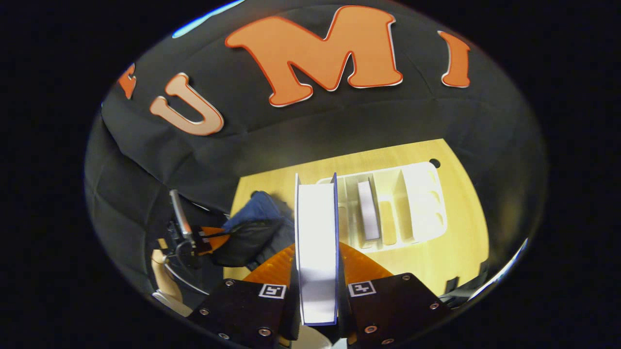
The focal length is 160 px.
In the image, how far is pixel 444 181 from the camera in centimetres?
47.0

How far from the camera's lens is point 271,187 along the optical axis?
0.748 metres

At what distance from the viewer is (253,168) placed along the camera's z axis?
768 millimetres

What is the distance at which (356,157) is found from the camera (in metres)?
0.685

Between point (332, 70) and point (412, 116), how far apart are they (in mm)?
363

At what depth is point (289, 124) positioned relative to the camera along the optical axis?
496 millimetres

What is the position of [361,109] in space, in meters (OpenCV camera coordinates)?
(0.163, -0.254, 0.437)

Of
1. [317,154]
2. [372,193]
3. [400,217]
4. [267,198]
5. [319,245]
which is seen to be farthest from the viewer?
[317,154]

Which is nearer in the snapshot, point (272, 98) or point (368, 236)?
point (368, 236)

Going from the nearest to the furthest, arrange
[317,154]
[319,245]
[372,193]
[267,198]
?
[319,245], [372,193], [267,198], [317,154]

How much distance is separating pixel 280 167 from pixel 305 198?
66.3 centimetres

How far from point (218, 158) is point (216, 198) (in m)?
0.254

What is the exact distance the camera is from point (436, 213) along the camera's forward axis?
30.8cm

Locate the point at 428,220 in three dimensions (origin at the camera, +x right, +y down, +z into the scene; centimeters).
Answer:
(31.0, 12.4, 31.3)

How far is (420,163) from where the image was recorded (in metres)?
0.372

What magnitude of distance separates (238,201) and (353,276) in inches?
31.99

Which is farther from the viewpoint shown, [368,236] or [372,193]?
[372,193]

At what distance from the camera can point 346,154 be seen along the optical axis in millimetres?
706

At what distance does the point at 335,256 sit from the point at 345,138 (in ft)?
1.801

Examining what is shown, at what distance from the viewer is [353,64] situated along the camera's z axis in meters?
0.275

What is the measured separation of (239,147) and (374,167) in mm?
579

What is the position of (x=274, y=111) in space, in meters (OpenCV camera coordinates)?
(-0.112, -0.237, 0.431)

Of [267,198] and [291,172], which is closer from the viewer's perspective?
[267,198]
